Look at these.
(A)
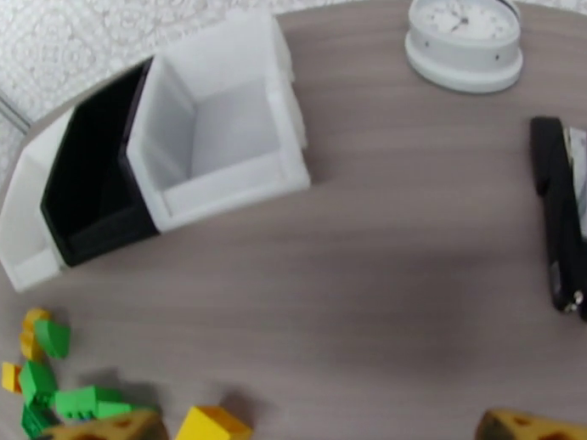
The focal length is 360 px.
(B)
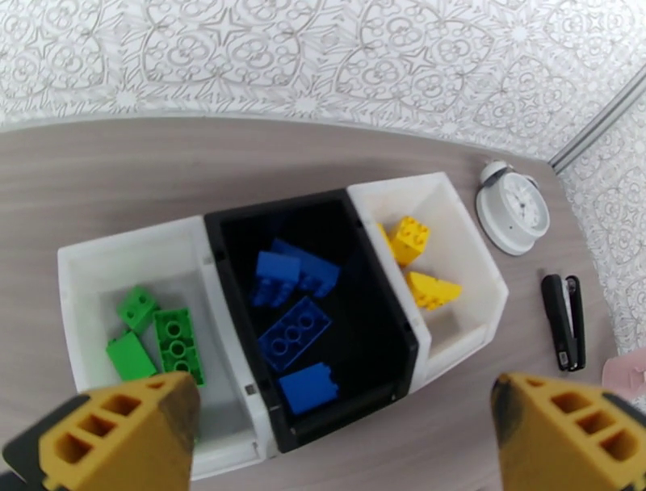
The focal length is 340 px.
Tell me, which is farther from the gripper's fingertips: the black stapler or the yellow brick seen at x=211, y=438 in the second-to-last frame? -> the black stapler
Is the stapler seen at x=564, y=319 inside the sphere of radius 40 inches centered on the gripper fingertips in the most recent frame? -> yes
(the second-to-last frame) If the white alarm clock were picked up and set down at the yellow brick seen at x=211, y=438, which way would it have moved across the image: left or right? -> left
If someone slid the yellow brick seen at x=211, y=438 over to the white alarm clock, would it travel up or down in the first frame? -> up
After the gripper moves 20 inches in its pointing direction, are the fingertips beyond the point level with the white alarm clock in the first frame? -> yes
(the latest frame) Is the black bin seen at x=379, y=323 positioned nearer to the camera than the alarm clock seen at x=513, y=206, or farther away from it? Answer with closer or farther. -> closer
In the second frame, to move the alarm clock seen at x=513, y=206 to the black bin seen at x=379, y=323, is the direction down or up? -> down
